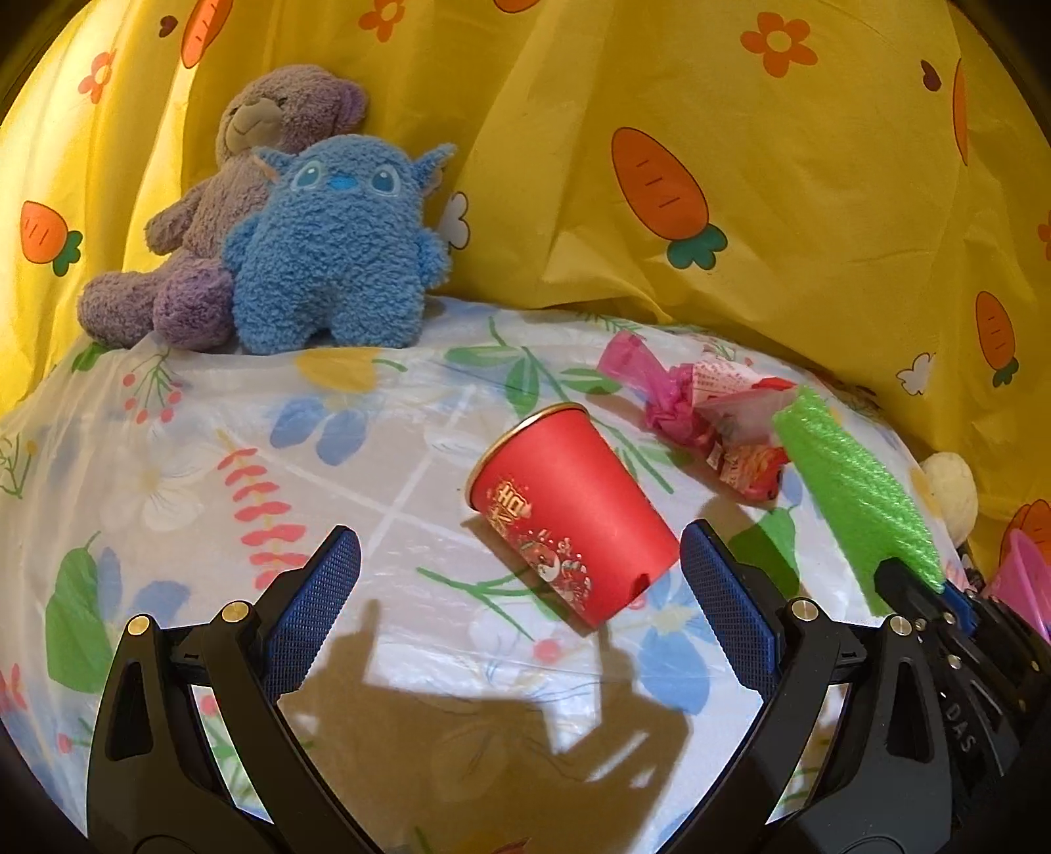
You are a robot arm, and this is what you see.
Given the yellow carrot-print curtain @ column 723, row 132 and the green sleeve, return the one closer to the camera.
the green sleeve
Order the crumpled pink bag and the red paper cup by distance to the camera: which is closest?
the red paper cup
Tell me how wide the red paper cup is. No need to be exact.
0.06m
Distance from camera: which is greater, the blue plush or the purple teddy bear?
the purple teddy bear
